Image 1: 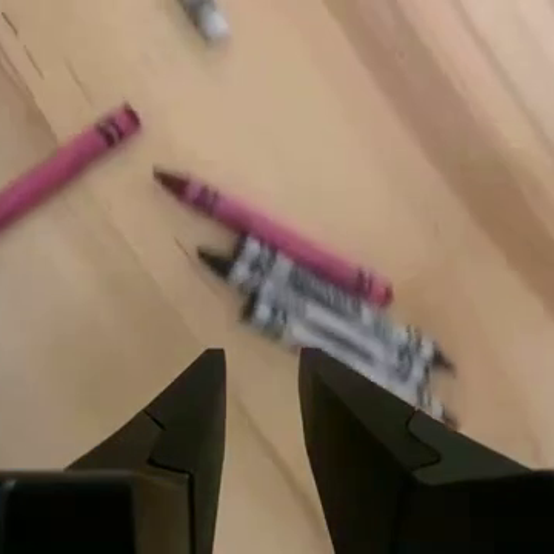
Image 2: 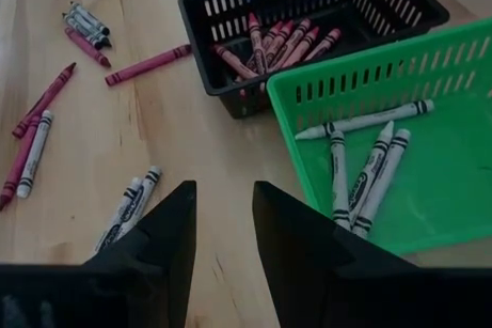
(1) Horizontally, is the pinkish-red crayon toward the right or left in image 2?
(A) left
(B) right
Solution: A
